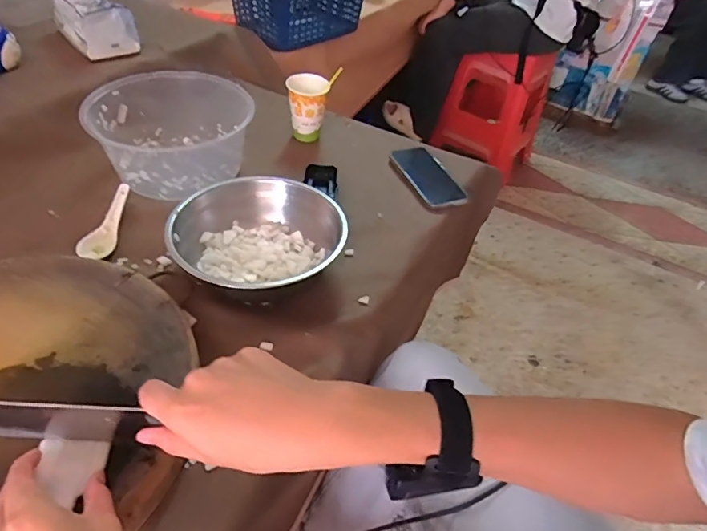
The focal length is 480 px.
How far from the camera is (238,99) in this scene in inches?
30.20

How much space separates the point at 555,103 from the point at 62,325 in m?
2.52

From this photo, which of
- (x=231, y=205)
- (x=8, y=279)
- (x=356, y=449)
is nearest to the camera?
(x=356, y=449)

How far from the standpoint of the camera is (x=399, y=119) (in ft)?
6.56

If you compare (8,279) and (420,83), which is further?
(420,83)

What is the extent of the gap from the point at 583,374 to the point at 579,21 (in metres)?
1.26

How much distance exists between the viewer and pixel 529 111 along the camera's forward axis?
1909 mm

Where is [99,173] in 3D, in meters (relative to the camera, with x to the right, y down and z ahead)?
(-0.374, -0.135, 0.708)

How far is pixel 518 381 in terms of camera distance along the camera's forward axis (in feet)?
4.38

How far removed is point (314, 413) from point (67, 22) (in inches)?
33.53

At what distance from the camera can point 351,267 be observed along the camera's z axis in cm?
63.2

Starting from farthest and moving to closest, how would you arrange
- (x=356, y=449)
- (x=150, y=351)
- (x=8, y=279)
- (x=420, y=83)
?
1. (x=420, y=83)
2. (x=8, y=279)
3. (x=150, y=351)
4. (x=356, y=449)

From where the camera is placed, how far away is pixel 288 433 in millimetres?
305

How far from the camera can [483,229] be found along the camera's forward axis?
1.79m

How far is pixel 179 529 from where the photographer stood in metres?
0.40

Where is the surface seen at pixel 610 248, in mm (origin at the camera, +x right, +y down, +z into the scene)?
(956, -64, 1786)

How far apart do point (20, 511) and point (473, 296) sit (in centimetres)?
141.5

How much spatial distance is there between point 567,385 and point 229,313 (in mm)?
1131

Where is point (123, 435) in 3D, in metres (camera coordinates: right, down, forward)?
(-0.196, 0.144, 0.409)

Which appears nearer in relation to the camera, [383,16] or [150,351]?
[150,351]

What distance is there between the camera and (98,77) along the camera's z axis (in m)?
0.78

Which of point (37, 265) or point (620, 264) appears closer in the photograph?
point (37, 265)

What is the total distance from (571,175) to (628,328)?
35.66 inches
